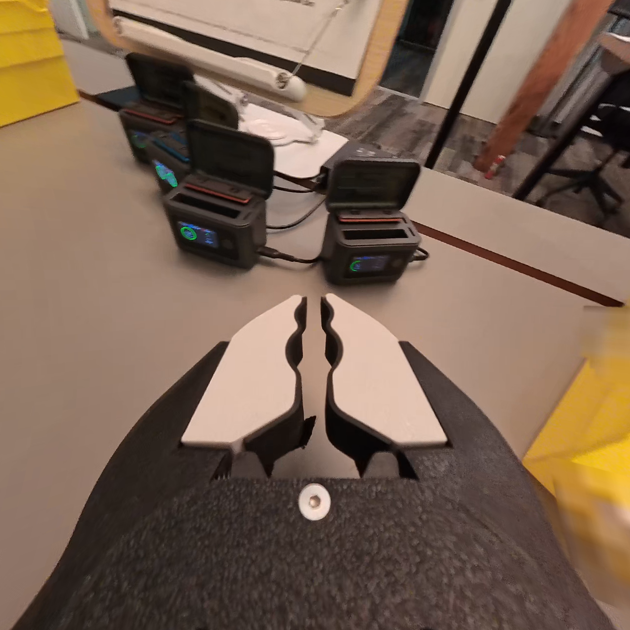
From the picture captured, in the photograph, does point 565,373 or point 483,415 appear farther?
point 565,373

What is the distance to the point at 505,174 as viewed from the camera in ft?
7.172

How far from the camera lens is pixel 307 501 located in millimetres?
51

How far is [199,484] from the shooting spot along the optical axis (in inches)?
2.19

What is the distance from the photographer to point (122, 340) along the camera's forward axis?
0.189 meters

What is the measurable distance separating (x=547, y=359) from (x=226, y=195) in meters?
0.304

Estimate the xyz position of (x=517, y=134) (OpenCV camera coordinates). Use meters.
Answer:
(1.439, -1.285, 1.902)

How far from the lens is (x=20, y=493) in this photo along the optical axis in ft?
0.442

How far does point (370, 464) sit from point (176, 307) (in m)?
0.200

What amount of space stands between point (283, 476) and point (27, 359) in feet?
0.599

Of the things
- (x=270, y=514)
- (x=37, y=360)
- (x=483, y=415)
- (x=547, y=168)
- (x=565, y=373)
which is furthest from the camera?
(x=547, y=168)

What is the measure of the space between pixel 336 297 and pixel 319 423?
95 millimetres

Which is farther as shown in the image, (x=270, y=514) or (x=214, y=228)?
(x=214, y=228)

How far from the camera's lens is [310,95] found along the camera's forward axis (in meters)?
0.248

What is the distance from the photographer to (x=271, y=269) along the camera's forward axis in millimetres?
248

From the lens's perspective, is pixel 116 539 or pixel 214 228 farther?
pixel 214 228

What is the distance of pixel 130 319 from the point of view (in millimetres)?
199

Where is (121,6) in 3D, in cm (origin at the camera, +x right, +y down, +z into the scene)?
(-19.8, -31.5, 27.1)

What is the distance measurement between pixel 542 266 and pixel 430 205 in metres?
0.149

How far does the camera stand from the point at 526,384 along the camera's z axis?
21.2cm

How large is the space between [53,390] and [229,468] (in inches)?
6.96

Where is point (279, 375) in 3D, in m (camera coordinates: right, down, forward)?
(-0.011, 0.019, 0.081)

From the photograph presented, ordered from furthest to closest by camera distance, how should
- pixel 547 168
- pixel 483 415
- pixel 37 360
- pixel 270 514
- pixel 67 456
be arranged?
pixel 547 168, pixel 37 360, pixel 67 456, pixel 483 415, pixel 270 514
